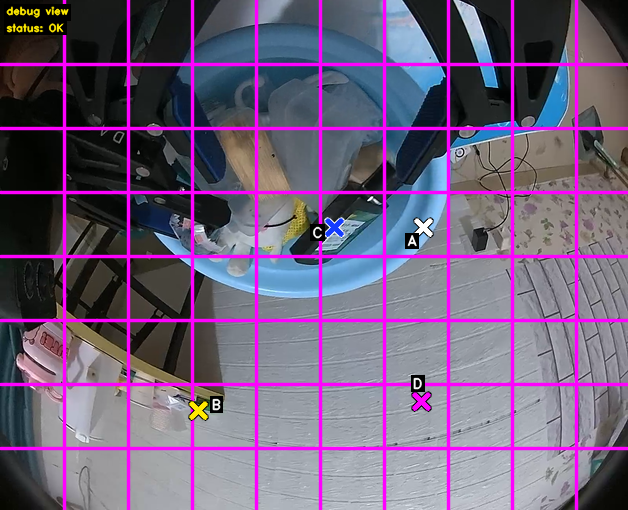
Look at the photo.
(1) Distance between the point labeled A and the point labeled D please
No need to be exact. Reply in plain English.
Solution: About 0.48 m.
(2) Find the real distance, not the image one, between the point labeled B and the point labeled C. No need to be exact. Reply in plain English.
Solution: approx 0.77 m
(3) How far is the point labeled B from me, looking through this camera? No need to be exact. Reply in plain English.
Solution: 0.58 m.
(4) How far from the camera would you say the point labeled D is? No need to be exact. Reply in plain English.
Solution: Approximately 0.43 m.
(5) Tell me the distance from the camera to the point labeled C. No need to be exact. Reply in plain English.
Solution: 0.20 m.
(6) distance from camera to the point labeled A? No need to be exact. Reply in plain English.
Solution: Looks like 0.18 m.
